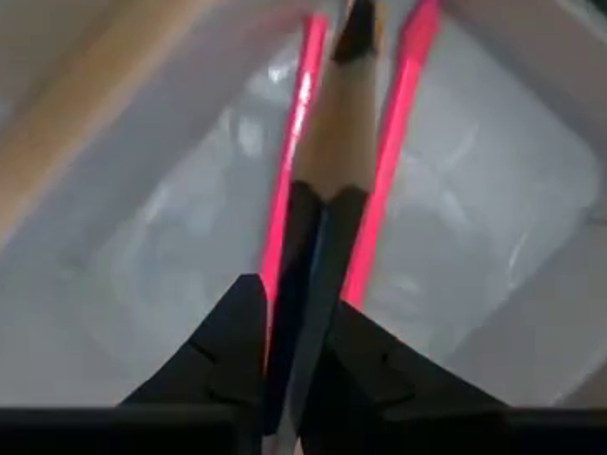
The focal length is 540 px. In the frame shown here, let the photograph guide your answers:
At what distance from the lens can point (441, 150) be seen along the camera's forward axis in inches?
8.06

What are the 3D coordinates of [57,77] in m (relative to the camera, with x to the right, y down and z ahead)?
(-0.094, -0.058, 0.194)

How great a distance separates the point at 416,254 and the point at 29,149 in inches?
6.06

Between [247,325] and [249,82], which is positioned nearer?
[247,325]

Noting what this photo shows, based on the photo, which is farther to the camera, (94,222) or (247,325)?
(94,222)

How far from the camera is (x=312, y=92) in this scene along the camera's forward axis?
0.195 metres

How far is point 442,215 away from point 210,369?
15.5 centimetres

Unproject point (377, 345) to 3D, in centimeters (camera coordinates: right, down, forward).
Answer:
(1.0, 1.6, 7.6)

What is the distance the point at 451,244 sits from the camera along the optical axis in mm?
208

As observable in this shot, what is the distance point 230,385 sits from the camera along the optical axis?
0.062 meters

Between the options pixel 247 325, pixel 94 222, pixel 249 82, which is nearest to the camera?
pixel 247 325

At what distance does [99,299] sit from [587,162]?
186 millimetres

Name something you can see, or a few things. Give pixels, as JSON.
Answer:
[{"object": "pencil", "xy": [322, 150]}]

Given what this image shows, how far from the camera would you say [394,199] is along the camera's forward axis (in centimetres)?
20.4

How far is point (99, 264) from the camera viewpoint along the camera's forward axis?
200 mm

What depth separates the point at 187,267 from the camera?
0.664ft

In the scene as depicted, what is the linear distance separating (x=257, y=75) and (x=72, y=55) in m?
0.071

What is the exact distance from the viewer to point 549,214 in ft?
0.685
